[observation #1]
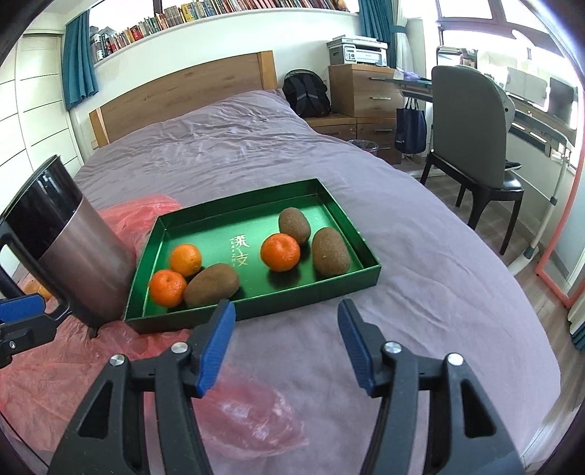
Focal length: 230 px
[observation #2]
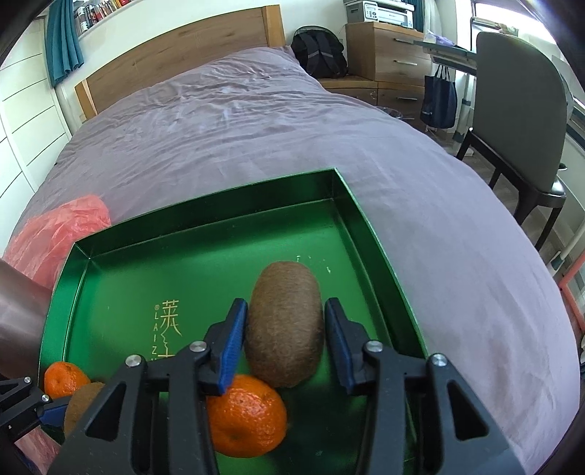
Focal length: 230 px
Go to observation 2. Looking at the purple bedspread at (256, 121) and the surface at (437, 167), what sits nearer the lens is the surface at (437, 167).
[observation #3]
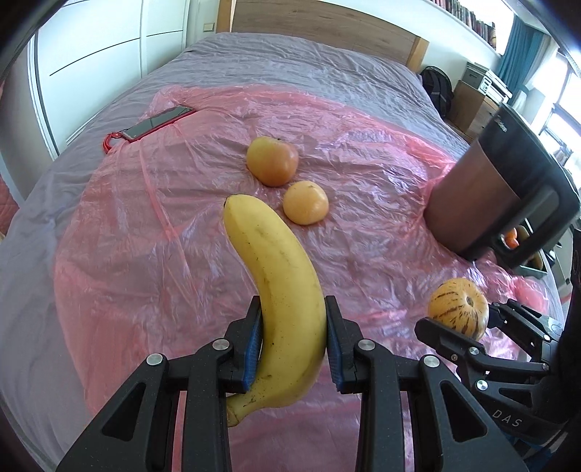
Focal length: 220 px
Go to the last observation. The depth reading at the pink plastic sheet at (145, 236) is 20.0 cm.
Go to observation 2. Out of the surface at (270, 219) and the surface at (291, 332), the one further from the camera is the surface at (270, 219).
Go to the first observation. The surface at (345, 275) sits 21.7 cm from the camera.
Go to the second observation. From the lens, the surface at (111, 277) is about 17.3 cm away.
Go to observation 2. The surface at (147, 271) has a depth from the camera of 17.2 cm.
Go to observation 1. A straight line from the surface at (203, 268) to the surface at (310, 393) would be 20.8 cm long.
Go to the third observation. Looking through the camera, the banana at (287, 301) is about 9.5 cm away.
